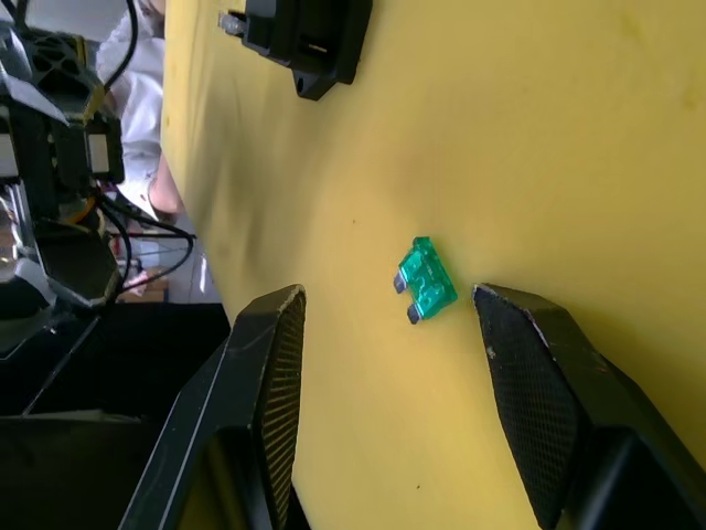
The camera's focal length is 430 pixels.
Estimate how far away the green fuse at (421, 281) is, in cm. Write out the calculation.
Real span ≈ 1.8 cm
Opposite edges: (408, 253), (437, 314)
Span in pixels = sqrt((437 - 408)^2 + (314 - 253)^2) = 68 px
Distance = focal length * real span / span in pixels = 430 * 1.8 / 68 = 11.4 cm
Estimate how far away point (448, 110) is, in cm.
10.8
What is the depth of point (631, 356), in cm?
7.4
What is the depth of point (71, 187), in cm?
20.3
